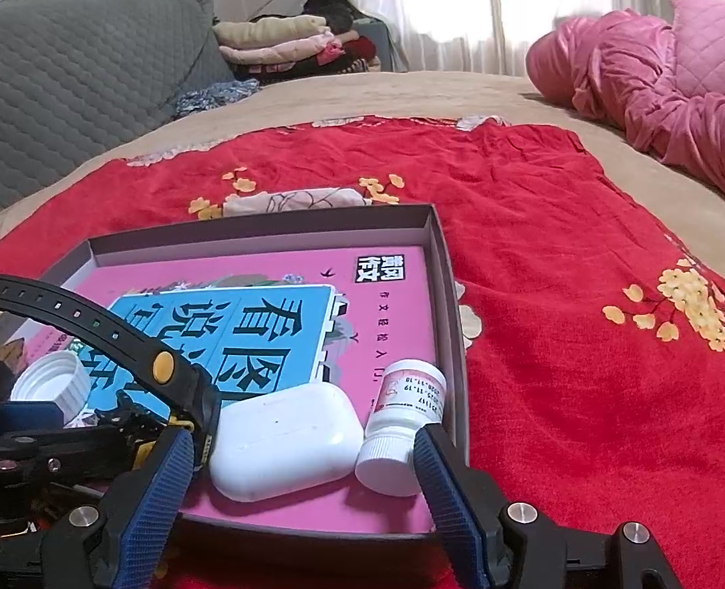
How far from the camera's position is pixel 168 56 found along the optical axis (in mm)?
1216

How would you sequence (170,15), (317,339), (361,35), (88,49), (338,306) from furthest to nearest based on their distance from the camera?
(361,35) → (170,15) → (88,49) → (338,306) → (317,339)

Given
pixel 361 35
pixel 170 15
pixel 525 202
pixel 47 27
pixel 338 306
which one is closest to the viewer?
pixel 338 306

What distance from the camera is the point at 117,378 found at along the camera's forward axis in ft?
0.642

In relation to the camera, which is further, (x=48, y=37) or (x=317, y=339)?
(x=48, y=37)

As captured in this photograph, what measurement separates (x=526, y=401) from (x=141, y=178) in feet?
1.938

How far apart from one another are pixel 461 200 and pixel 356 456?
0.922 ft

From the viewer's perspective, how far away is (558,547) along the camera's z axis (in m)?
0.063

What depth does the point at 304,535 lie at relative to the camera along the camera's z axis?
3.79 inches

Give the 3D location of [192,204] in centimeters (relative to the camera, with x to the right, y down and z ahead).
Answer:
(-17.5, -9.6, 39.7)

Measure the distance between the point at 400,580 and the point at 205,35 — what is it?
1.945m

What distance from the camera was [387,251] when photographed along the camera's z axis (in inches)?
11.23

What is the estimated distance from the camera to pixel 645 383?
170mm

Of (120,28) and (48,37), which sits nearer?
(48,37)

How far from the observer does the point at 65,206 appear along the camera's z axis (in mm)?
506

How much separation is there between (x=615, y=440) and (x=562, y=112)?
851 millimetres

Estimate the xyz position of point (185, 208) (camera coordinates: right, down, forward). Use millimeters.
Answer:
(-183, -93, 398)

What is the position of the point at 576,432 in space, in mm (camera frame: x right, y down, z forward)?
(97, 58, 159)

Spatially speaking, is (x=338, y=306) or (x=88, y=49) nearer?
(x=338, y=306)

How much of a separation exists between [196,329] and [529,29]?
2.825 meters

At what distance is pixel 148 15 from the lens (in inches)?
43.41

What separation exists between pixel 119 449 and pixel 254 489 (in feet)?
0.204

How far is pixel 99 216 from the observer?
43.5cm
